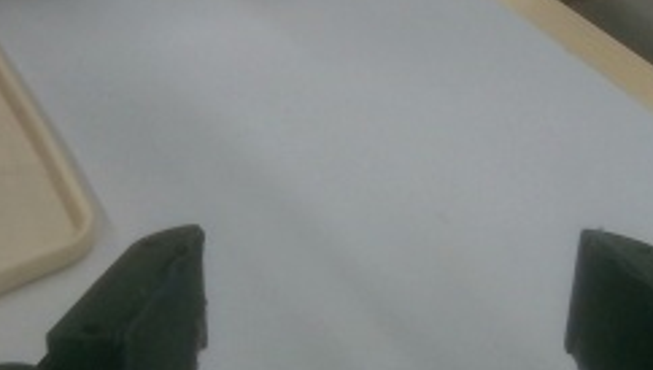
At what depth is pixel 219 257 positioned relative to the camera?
22.9cm

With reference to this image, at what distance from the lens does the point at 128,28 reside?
316 millimetres

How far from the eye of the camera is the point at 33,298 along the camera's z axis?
0.203 meters

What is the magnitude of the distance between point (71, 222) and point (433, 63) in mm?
221

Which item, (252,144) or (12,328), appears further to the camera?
(252,144)

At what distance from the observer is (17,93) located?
26.2cm

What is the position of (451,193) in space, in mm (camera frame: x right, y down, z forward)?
(59, 4, 278)

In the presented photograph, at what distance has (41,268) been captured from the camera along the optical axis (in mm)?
208

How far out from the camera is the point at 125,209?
237 mm

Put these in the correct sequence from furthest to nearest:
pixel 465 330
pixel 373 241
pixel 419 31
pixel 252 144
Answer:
1. pixel 419 31
2. pixel 252 144
3. pixel 373 241
4. pixel 465 330

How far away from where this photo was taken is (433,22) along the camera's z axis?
0.380 meters

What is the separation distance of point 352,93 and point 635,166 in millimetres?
161

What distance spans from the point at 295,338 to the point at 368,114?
136 millimetres

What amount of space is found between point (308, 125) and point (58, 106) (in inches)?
4.53

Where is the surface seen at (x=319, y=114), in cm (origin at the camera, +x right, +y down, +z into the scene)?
(-0.3, -3.5, 29.8)

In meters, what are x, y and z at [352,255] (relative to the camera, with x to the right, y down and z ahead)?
(0.011, 0.029, 0.242)

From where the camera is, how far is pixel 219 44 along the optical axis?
12.69 inches

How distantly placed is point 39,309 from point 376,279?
125 millimetres

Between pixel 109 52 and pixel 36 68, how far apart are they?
0.035 m

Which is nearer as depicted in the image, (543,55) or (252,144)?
(252,144)

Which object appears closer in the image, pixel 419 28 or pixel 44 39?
pixel 44 39

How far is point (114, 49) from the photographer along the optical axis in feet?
0.992

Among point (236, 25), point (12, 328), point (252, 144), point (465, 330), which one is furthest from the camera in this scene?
point (236, 25)
